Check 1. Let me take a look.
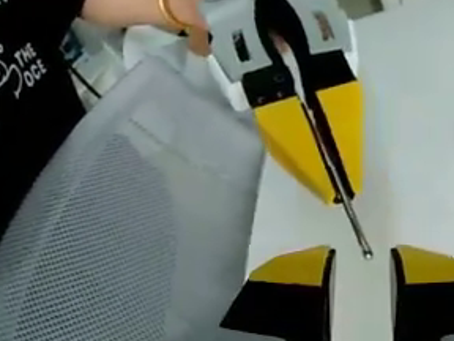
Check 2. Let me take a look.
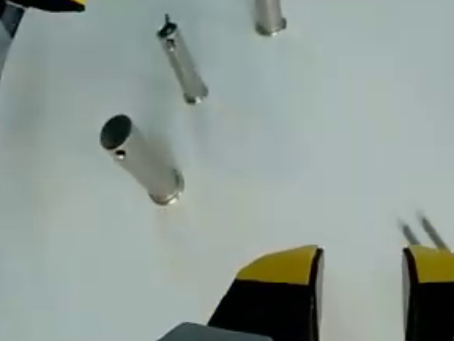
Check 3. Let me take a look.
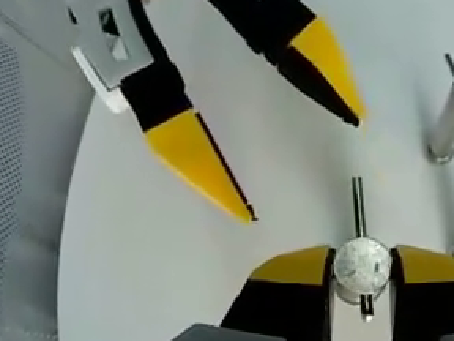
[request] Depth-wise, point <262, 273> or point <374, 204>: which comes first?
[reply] Point <262, 273>.
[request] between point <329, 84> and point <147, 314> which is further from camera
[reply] Point <147, 314>.
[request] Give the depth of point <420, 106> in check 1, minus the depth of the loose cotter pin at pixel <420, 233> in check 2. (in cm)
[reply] 12.4 cm.
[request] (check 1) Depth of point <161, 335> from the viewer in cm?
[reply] 26.4 cm.
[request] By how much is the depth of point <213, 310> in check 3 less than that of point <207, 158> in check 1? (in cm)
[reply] 19.6 cm.
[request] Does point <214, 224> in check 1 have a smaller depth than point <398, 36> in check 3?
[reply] No.
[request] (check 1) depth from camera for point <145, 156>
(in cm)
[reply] 32.5 cm.
